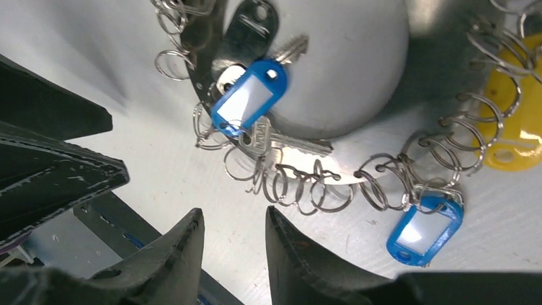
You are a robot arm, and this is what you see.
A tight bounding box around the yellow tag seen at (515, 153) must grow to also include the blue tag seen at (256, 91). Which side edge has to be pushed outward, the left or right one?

left

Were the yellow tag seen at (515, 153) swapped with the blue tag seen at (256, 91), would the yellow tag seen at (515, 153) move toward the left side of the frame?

yes

